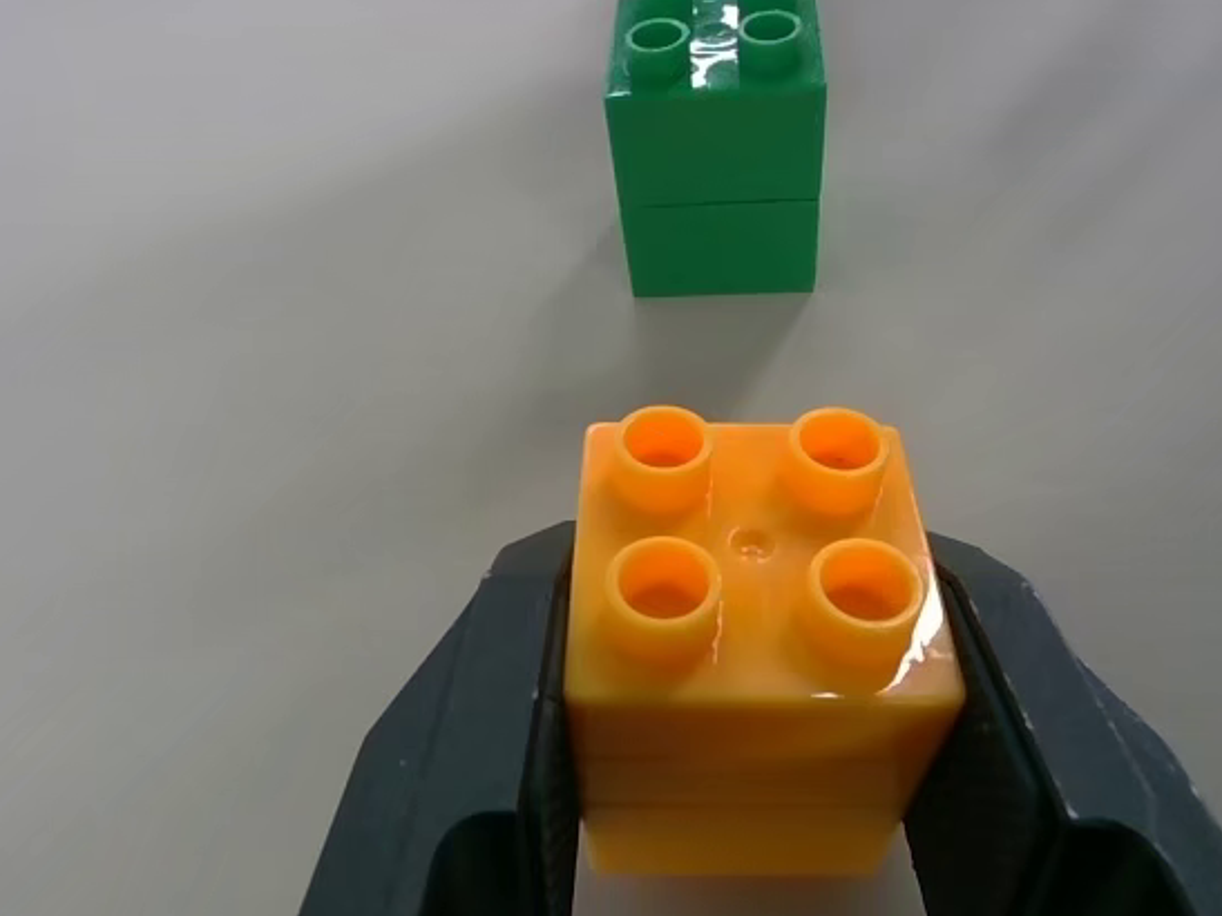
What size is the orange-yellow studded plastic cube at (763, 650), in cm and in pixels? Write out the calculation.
Physical size ≈ 4.3 cm
Endpoints: (761, 872), (767, 425)
Size in the image = √((767 - 761)² + (872 - 425)²) = 447 px
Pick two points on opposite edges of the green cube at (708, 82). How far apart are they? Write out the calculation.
Physical size ≈ 3.1 cm
Endpoints: (605, 86), (826, 78)
Size in the image = √((826 - 605)² + (86 - 78)²) = 221 px
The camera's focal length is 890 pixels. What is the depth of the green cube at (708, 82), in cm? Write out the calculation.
Depth = focal length × physical size / size in the image = 890 × 3.1 / 221 = 12.5 cm
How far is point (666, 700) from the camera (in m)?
0.067
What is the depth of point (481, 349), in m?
0.151
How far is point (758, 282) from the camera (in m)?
0.149
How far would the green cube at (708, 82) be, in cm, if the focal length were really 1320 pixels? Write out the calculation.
Depth = focal length × physical size / size in the image = 1320 × 3.1 / 221 = 18.5 cm
